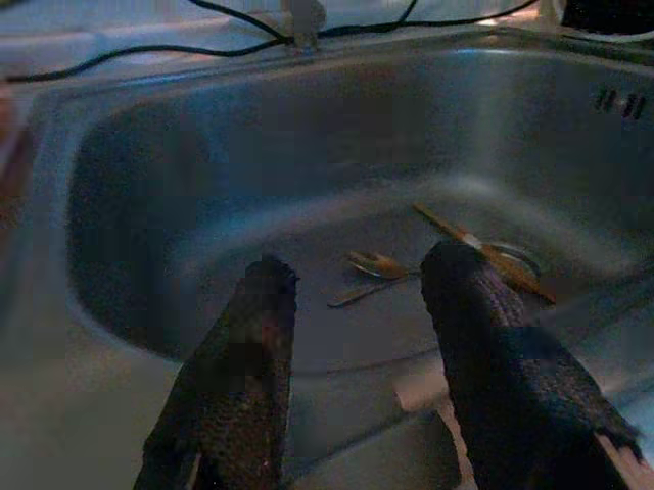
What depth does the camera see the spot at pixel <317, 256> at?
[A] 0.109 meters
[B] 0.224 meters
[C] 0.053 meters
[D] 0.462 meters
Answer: D
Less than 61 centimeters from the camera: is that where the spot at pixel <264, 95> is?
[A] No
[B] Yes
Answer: B
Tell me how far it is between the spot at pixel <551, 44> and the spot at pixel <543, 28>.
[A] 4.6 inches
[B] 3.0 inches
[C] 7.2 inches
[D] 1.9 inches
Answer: B
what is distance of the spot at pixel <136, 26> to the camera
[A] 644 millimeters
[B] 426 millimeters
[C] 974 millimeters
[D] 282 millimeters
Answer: B
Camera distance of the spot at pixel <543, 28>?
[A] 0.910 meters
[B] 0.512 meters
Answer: B
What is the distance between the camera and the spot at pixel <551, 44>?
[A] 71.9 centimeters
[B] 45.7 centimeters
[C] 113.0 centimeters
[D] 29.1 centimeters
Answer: B
